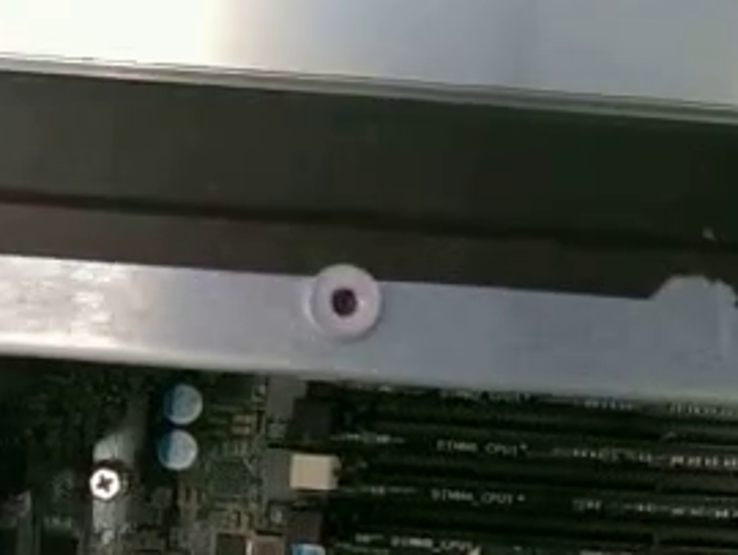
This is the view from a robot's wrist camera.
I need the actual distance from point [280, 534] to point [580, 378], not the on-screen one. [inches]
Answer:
I'd say 6.1 inches.
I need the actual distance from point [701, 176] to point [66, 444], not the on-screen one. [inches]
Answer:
I'd say 6.9 inches.
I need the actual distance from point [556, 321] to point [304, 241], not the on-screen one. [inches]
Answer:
I'd say 0.7 inches.
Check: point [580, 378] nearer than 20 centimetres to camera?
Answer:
Yes
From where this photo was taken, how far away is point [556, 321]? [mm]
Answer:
Depth: 71 millimetres.
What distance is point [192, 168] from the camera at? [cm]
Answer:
Roughly 7.1 centimetres.
